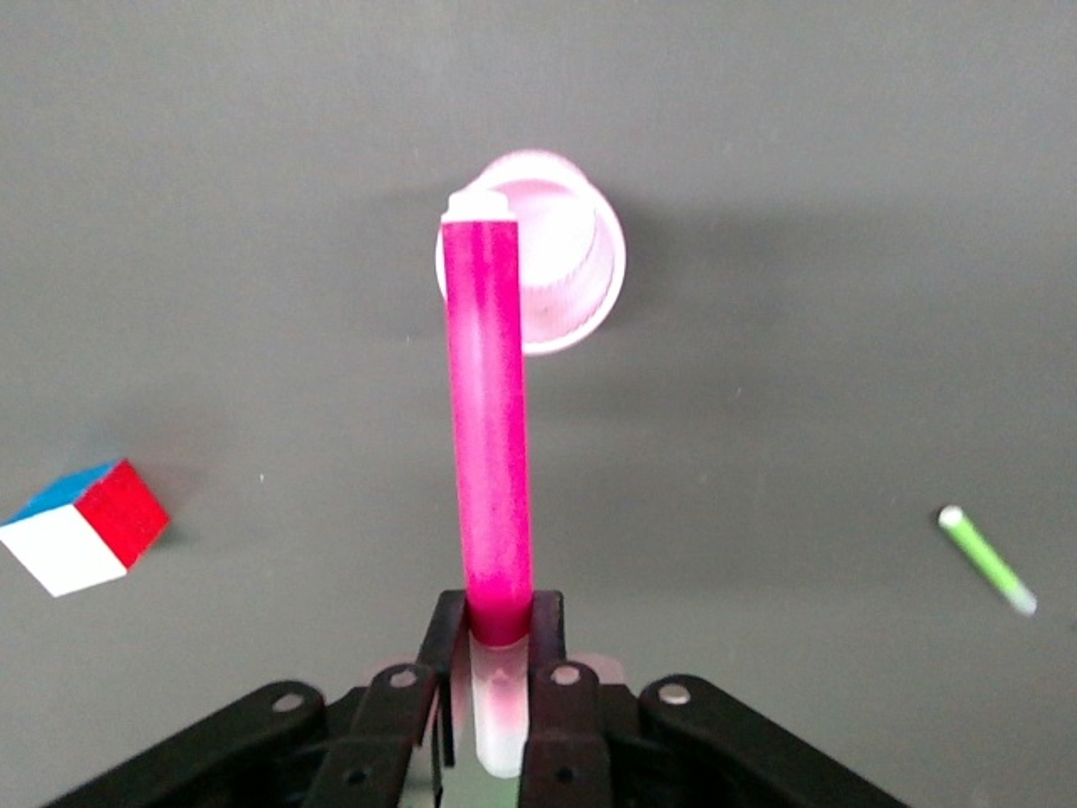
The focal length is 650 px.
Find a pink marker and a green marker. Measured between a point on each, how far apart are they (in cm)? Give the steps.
Pink marker: at (480, 236), depth ≈ 12.7 cm
Green marker: at (954, 522), depth ≈ 49.0 cm
Gap in the image plane ≈ 34.5 cm
Depth gap = 49.0 − 12.7 = 36.3 cm
Distance = √(gap in the image plane² + depth gap²) = √(34.5² + 36.3²) = 50.1 cm
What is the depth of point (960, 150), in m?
0.381
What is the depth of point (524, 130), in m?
0.372
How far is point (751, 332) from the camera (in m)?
0.430
